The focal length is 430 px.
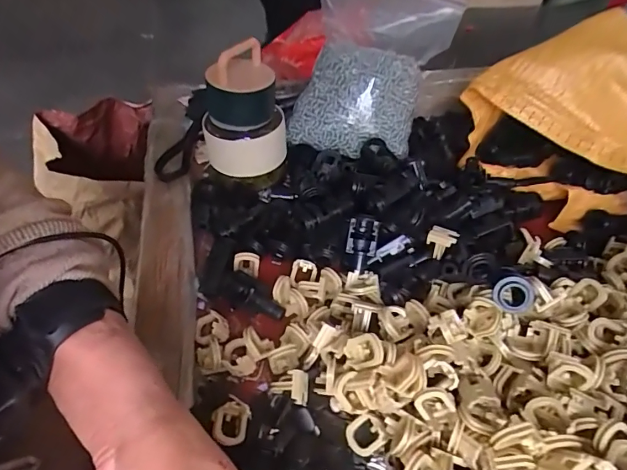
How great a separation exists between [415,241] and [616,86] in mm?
251

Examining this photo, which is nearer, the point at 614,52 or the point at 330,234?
the point at 330,234

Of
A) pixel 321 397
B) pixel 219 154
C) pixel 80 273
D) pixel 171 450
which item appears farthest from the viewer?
pixel 219 154

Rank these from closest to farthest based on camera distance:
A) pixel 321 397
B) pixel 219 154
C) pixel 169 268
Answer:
1. pixel 321 397
2. pixel 169 268
3. pixel 219 154

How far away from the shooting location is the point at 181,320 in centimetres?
33.4

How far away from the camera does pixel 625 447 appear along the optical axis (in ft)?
0.77

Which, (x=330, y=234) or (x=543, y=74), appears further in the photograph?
(x=543, y=74)

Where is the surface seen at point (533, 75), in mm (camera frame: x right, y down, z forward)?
(212, -153, 418)

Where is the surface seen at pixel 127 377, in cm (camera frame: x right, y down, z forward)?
(-9.3, 7.1, 21.7)

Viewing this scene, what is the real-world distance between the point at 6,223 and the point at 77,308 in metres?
0.07

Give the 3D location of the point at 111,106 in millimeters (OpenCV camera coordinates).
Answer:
(-391, -248, 839)

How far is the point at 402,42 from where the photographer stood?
457 mm

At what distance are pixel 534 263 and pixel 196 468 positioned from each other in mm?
302

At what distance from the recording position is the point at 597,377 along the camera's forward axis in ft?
0.88

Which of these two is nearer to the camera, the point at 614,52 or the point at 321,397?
the point at 321,397

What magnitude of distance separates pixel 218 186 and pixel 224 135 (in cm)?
5.7

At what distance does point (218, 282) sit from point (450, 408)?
0.661 ft

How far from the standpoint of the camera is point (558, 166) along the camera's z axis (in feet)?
1.56

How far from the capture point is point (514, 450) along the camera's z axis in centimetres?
24.4

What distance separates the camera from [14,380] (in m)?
0.22

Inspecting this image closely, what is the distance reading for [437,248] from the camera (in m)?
0.35

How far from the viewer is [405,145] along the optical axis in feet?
1.58

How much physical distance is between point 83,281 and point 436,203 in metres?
0.28
